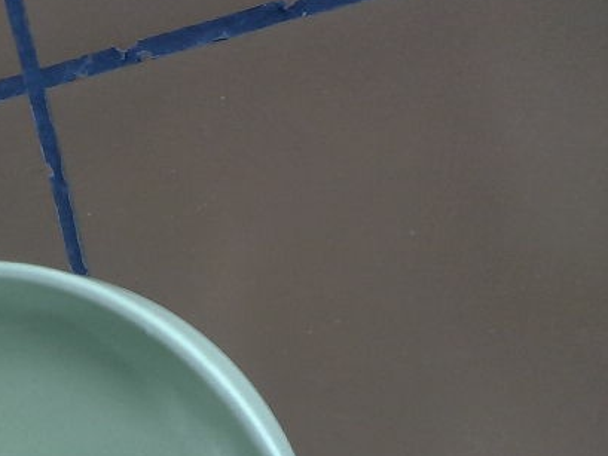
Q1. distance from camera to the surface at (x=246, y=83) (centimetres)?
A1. 30.4 cm

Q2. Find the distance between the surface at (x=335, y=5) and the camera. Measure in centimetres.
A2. 29.0 cm

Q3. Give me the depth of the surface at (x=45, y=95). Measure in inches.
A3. 12.9 in

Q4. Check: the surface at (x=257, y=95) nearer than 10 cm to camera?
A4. no

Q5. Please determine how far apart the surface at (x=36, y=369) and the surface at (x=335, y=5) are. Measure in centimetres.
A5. 18.9 cm

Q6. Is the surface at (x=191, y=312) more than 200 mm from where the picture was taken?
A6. yes

